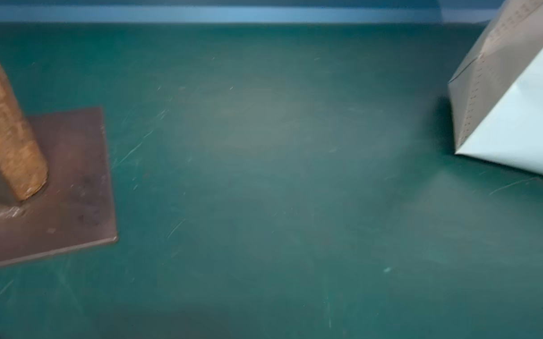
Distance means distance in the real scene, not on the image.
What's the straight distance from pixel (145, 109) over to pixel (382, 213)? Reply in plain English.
I'd say 20.9 centimeters.
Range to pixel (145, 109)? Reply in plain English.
Looks like 26.1 centimeters.
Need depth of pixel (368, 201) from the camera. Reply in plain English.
Pixel (368, 201) sits about 24.0 centimeters away.
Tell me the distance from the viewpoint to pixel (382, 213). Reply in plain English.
It's roughly 23.6 centimeters from the lens.
